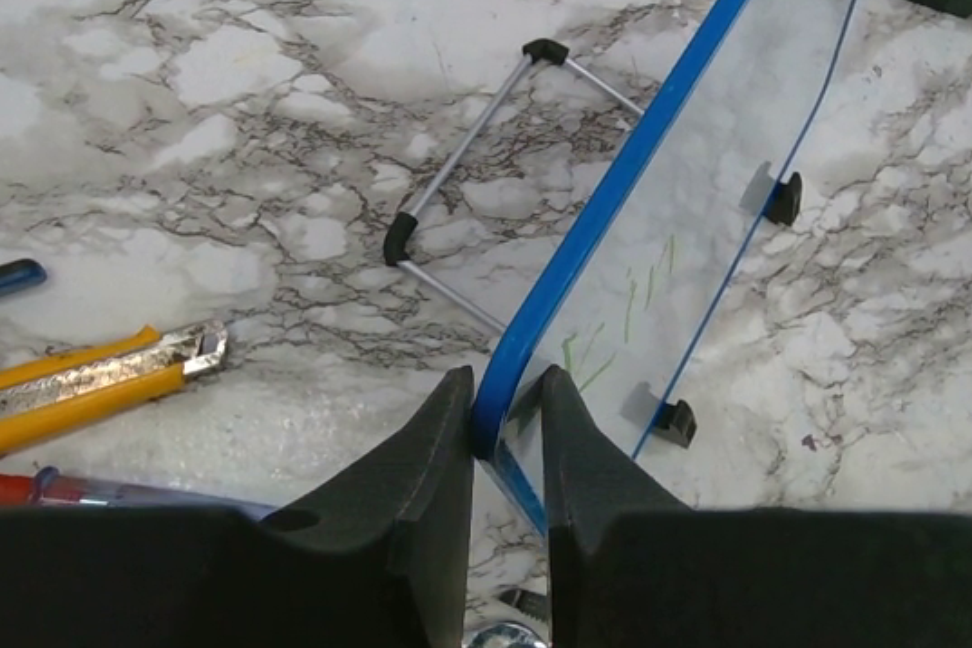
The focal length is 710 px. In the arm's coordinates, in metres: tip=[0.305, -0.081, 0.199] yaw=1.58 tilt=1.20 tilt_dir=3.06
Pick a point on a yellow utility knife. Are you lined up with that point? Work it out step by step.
Yellow utility knife: at (31, 404)
Going straight down, the gripper lands at: (509, 386)
Offset right in the image ≈ -0.158 m
Offset up in the image ≈ 0.016 m, ignoring height (the point only appears below the landing spot because of the viewpoint)
Image right, in the arm's axes = (cos(yaw), sin(yaw)) = (cos(1.58), sin(1.58)) = (-0.009, 1.000)
Image up, in the arm's axes = (-sin(yaw), cos(yaw)) = (-1.000, -0.009)
Move = offset right · image right + offset up · image up = -0.158 · (-0.009, 1.000) + 0.016 · (-1.000, -0.009) = (-0.015, -0.158) m
Target = tip + move = (0.305, -0.081) + (-0.015, -0.158) = (0.290, -0.239) m
Length of the move = √((-0.015)² + (-0.158)²) = 0.159 m
Lined up (within 0.02 m)? 0.159 ≥ 0.02, so no
